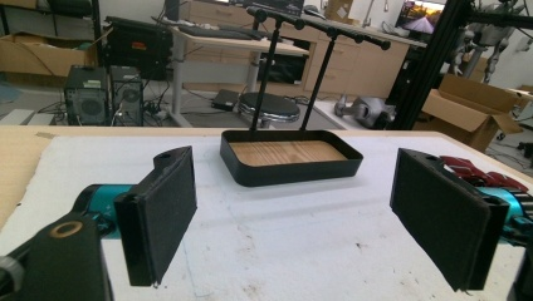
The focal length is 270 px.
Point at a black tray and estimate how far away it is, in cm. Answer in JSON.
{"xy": [293, 156], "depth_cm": 41.3}
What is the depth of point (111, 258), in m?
0.218
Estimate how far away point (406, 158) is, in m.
0.093
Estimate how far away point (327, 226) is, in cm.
30.5
